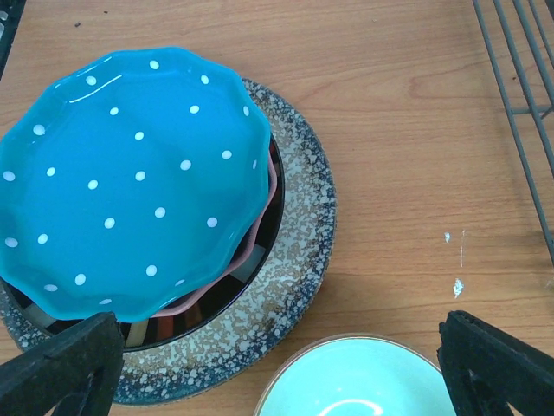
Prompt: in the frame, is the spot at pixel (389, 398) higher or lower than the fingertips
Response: lower

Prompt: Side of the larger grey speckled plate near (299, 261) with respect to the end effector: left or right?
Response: right

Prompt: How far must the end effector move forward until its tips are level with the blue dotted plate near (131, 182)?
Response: roughly 15 cm

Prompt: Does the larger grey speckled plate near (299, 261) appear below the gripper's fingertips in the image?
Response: no

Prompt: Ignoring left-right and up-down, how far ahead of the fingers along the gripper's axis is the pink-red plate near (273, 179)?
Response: roughly 14 cm

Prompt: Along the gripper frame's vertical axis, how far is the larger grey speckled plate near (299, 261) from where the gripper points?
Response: down by 7 cm

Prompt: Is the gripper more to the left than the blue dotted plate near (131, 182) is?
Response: no

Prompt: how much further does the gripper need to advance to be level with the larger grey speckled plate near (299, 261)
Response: roughly 14 cm

